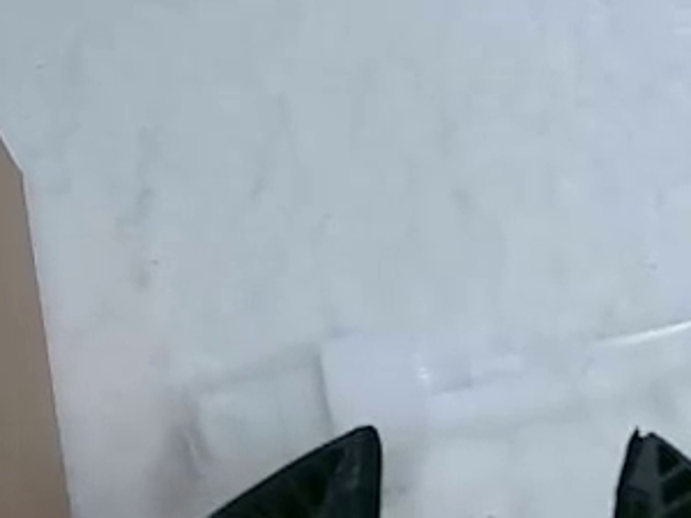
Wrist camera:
* **point x=137, y=282 camera range:** 22.7 centimetres
* **range to point x=233, y=489:** 19.9 centimetres
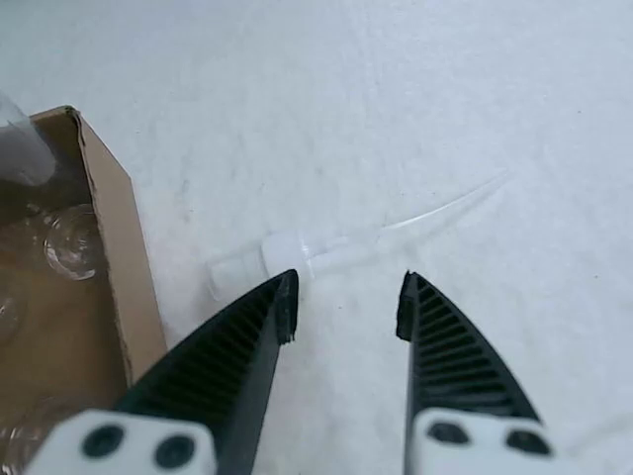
* **point x=279, y=368 camera range:** 18.8 centimetres
* **range to point x=263, y=447:** 17.5 centimetres
